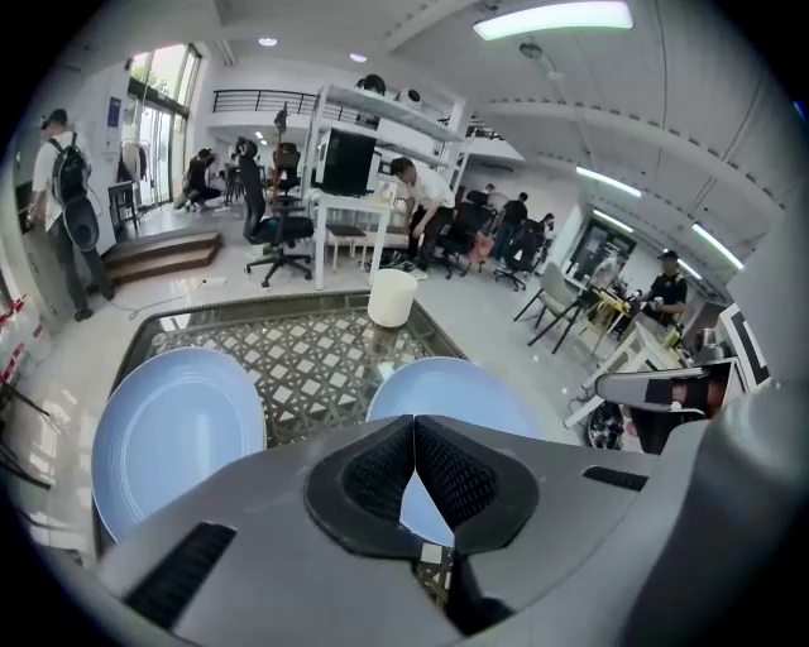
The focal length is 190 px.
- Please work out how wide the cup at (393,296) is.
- 7.8cm
